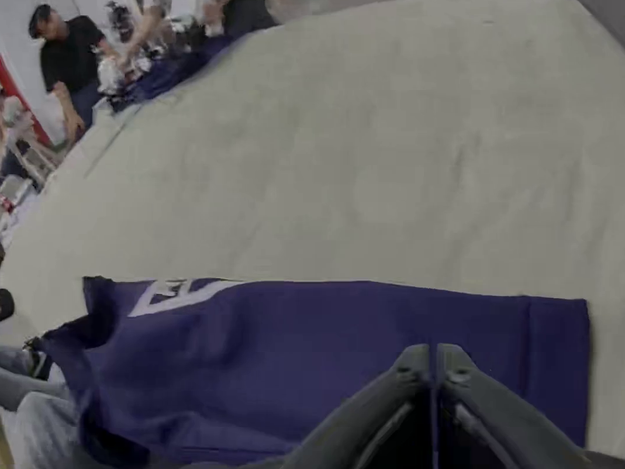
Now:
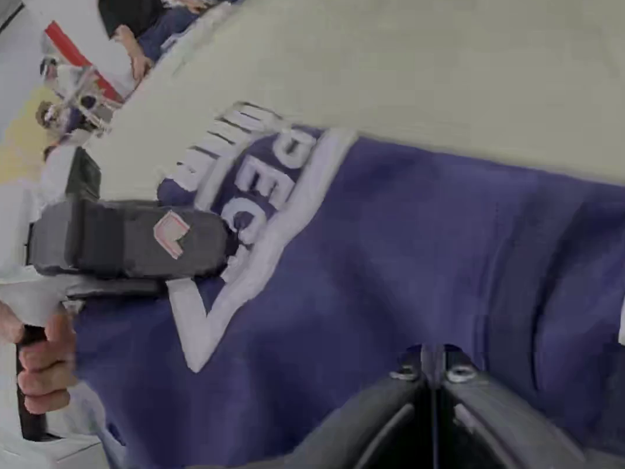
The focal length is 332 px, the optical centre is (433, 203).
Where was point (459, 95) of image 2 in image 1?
[256, 216]
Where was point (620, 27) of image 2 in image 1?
[369, 157]
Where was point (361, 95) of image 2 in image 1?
[210, 211]
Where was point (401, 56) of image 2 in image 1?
[236, 182]
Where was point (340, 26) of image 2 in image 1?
[212, 144]
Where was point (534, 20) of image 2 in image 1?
[317, 154]
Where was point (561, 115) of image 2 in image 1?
[301, 233]
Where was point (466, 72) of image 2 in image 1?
[264, 199]
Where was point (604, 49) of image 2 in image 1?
[348, 179]
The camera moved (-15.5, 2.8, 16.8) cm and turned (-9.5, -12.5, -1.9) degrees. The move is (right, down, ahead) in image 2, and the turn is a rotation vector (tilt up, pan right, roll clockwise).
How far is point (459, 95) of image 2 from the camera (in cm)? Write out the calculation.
Same point in image 1: (256, 216)
Lens distortion: too large to triangulate
Depth: about 24.8 cm
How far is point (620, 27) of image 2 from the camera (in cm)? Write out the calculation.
Same point in image 1: (369, 157)
Lens distortion: too large to triangulate
Depth: about 23.9 cm
